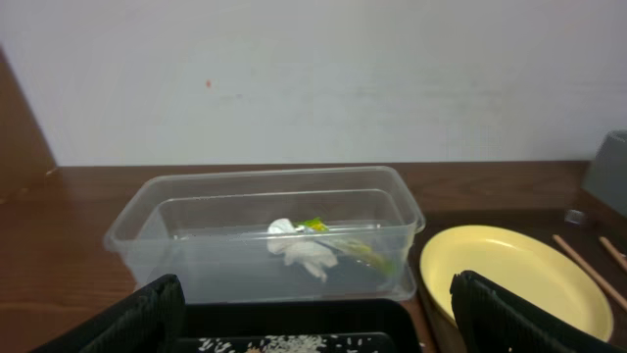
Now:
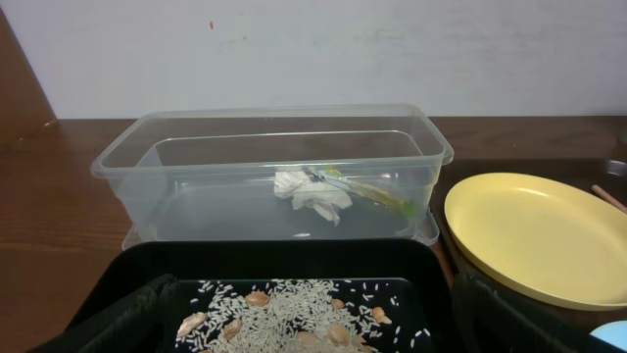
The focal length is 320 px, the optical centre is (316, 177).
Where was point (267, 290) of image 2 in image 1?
[262, 347]
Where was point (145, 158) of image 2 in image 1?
[150, 220]
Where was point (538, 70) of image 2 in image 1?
[506, 121]
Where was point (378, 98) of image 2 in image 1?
[363, 146]
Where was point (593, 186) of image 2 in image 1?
[553, 236]
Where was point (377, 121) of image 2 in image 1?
[360, 181]
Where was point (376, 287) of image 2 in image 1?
[360, 342]
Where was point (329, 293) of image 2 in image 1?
[318, 349]
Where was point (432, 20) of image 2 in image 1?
[409, 79]
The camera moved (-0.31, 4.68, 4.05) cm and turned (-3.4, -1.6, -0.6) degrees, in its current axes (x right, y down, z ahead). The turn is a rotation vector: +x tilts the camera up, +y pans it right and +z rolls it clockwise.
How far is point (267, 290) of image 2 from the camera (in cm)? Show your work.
In image 1: (262, 347)
Lens distortion: small
With the camera's turn undone = (262, 347) rotated by (3.4, 1.6, 0.6) degrees = (271, 322)
Parallax in y = 322 - 290 = 32 px
Pixels from centre = 322 - 177 = 145 px
Depth = (focal length * move down - pixels from centre * move ahead) / parallax = (320 * 4.68 - 145 * 4.05) / 32 = (1497.6 - 587.25) / 32 = 910.35 / 32 = 28.4 cm
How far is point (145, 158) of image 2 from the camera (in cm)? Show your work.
In image 1: (150, 220)
Lens distortion: small
With the camera's turn undone = (150, 220) rotated by (3.4, 1.6, 0.6) degrees = (162, 199)
Parallax in y = 199 - 158 = 41 px
Pixels from centre = 199 - 177 = 22 px
Depth = (focal length * move down - pixels from centre * move ahead) / parallax = (320 * 4.68 - 22 * 4.05) / 41 = (1497.6 - 89.1) / 41 = 1408.5 / 41 = 34.4 cm
